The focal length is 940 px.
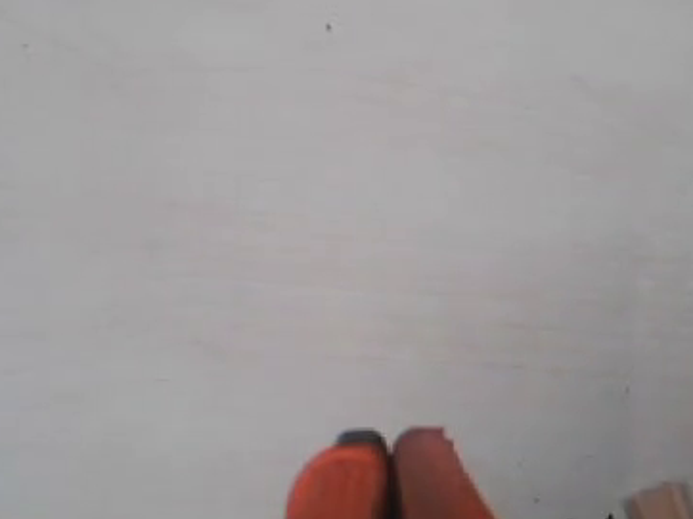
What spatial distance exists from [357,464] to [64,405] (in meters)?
0.18

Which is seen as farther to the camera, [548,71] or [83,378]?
[548,71]

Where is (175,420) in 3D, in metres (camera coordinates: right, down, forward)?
(-0.049, 0.046, 0.274)

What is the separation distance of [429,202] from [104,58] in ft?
0.35

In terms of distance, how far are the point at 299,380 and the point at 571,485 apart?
0.09m

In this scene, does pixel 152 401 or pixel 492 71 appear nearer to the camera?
pixel 152 401

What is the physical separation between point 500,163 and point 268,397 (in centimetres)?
10.4

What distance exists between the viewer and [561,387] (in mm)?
295

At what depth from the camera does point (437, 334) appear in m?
0.29

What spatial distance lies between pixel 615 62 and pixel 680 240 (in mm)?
63

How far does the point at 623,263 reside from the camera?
0.30m

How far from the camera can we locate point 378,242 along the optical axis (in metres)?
0.29

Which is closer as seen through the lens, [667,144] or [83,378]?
[83,378]

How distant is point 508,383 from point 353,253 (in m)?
0.06

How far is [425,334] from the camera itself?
29.0 centimetres

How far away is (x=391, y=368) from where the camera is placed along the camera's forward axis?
0.29m

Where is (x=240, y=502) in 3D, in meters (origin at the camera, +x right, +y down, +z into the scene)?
(-0.030, 0.070, 0.274)

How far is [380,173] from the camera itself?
293 mm

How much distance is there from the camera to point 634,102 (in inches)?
12.27

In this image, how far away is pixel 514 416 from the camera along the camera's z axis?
0.956 ft

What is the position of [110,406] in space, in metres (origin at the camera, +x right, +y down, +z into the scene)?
(-0.067, 0.042, 0.271)
